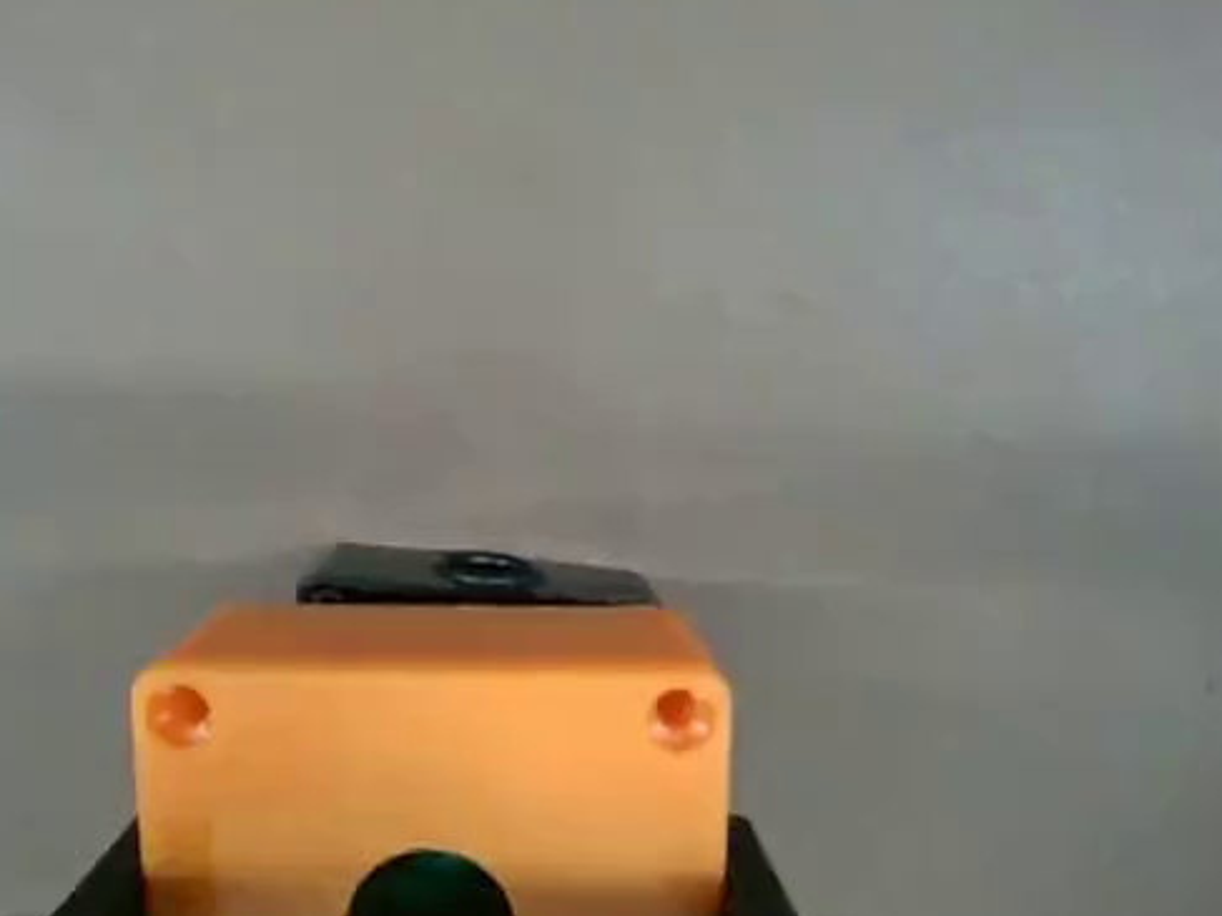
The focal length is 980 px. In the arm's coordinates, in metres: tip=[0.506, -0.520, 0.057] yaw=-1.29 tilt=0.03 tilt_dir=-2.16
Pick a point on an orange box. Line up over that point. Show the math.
Orange box: at (430, 859)
Spot straight below the gripper: (449, 839)
Offset right in the picture ≈ -0.001 m
Offset up in the picture ≈ 0.011 m (as if seen from straight overhead; perspective puts the point's pixel below the landing spot)
Picture right, in the arm's axes = (cos(yaw), sin(yaw)) = (cos(-1.29), sin(-1.29)) = (0.277, -0.961)
Picture up, in the arm's axes = (-sin(yaw), cos(yaw)) = (0.961, 0.277)
Move = offset right × picture right + offset up × picture up = -0.001 × (0.277, -0.961) + 0.011 × (0.961, 0.277) = (0.010, 0.004) m
Goal = tip + move = (0.506, -0.520) + (0.010, 0.004) = (0.516, -0.516) m
Length of the move = √(0.010² + 0.004²) = 0.011 m
Already lined up (within 0.02 m)? 0.011 < 0.02, so yes
